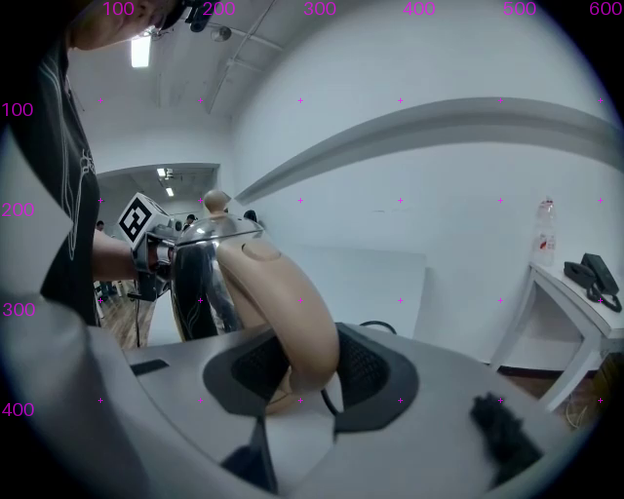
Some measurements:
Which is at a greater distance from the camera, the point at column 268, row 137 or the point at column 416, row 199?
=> the point at column 268, row 137
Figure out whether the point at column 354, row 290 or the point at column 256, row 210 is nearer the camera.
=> the point at column 354, row 290
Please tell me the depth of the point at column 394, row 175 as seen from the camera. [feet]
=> 2.3 feet
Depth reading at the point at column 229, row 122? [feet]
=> 6.6 feet
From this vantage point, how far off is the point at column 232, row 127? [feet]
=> 6.6 feet
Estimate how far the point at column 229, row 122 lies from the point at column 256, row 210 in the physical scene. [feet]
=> 6.3 feet
